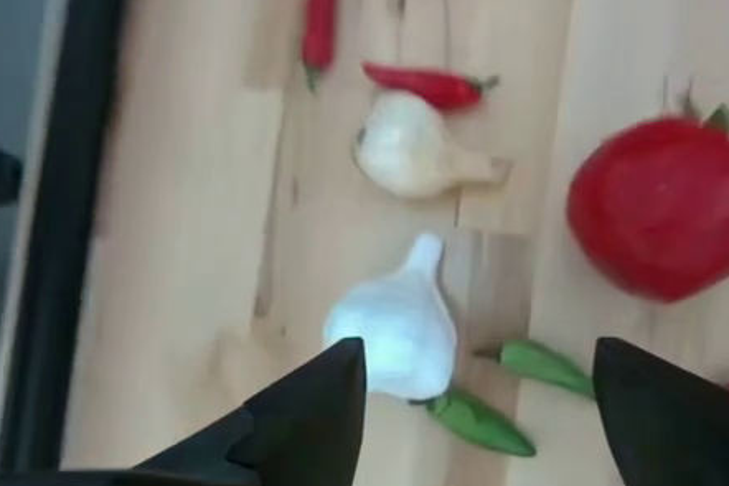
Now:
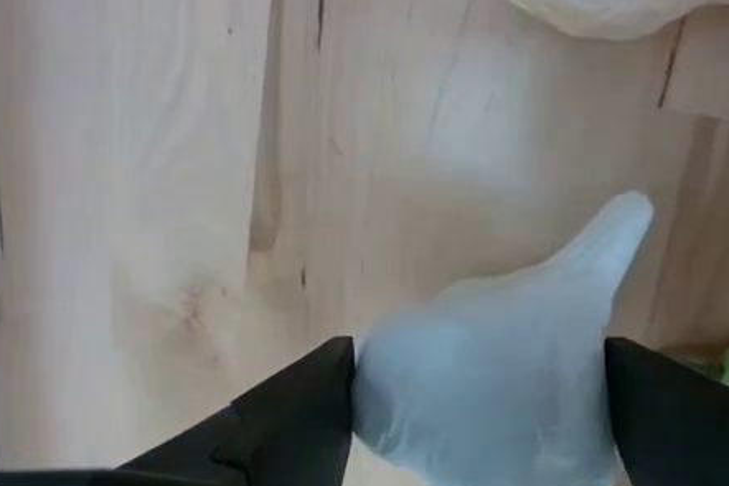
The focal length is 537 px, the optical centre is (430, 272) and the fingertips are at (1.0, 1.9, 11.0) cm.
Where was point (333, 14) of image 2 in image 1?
[302, 193]
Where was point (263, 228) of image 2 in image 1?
[262, 303]
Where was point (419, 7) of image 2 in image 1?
[342, 190]
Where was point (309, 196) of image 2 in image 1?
[288, 284]
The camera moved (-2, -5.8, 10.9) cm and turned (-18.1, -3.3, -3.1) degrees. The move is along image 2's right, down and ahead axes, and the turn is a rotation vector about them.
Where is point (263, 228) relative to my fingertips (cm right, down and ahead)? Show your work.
Same point in image 1: (262, 303)
Lens distortion: small
Without the rotation = (262, 303) rotated by (18.1, 3.3, 3.1) degrees = (294, 122)
Parallax in y = 122 - 228 = -106 px
Pixels from centre = 122 - 272 = -150 px
Depth = (focal length * move down - pixels from centre * move ahead) / parallax = (537 * (-5.8) - (-150) * 10.9) / (-106) = (-3114.6 - (-1635)) / (-106) = -1479.6 / (-106) = 14.0 cm
Right of the camera = (x - centre x) * depth / focal length = (263 - 430) * 14.0 / 537 = -4.4 cm
Down from the camera = (y - centre y) * depth / focal length = (228 - 272) * 14.0 / 537 = -1.1 cm
From the fingertips = (right, down, depth) - fingertips = (-4.4, -1.1, 14.0) - (1.0, 1.9, 11.0) = (-5.4, -3.0, 3.0) cm
Between the fingers? no
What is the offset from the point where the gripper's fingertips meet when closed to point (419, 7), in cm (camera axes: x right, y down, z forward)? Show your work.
Same point in image 1: (342, 190)
Lens distortion: small
Without the rotation = (342, 190) rotated by (18.1, 3.3, 3.1) degrees = (376, -2)
Parallax in x = 376 - 419 = -43 px
Pixels from centre = 376 - 430 = -54 px
Depth = (focal length * move right - pixels from centre * move ahead) / parallax = (537 * (-2) - (-54) * 10.9) / (-43) = (-1074 - (-588.6)) / (-43) = -485.4 / (-43) = 11.3 cm
Right of the camera = (x - centre x) * depth / focal length = (419 - 430) * 11.3 / 537 = -0.2 cm
Down from the camera = (y - centre y) * depth / focal length = (7 - 272) * 11.3 / 537 = -5.6 cm
From the fingertips = (right, down, depth) - fingertips = (-0.2, -5.6, 11.3) - (1.0, 1.9, 11.0) = (-1.2, -7.5, 0.3) cm
Between the fingers? no
